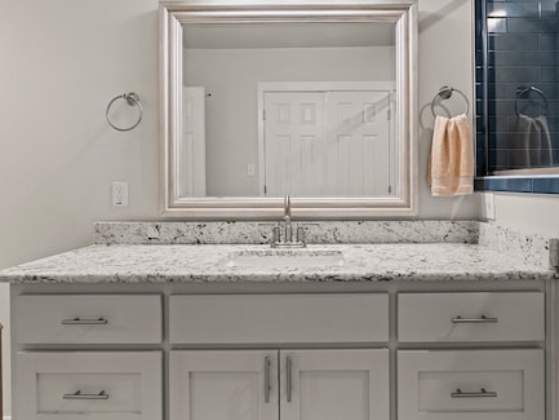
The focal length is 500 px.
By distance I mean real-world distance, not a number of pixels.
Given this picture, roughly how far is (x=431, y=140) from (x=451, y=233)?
1.31 ft

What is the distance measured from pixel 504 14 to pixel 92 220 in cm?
189

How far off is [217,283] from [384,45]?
4.02ft

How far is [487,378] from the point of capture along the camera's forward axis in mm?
1458

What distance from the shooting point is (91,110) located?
7.04 feet

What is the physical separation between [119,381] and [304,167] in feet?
3.46

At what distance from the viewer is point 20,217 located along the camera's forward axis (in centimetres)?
219

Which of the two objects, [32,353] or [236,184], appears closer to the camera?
[32,353]

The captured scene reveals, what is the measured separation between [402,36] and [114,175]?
1343mm

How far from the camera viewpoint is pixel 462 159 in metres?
1.97

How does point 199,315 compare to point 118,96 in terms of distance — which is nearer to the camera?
point 199,315

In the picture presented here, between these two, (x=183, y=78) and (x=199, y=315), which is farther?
(x=183, y=78)

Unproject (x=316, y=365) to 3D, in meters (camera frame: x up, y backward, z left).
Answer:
(-0.45, -1.47, -0.11)

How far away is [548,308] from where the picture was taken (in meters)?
1.46

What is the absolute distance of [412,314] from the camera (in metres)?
1.46

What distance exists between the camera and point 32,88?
2153 millimetres

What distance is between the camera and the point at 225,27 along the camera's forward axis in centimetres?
208

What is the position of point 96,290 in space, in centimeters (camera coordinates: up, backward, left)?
(-23, -152, 54)

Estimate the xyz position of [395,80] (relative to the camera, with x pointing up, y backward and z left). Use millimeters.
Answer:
(540, -2044, -486)

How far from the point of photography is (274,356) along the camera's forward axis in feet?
4.85

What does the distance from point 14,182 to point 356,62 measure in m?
1.53
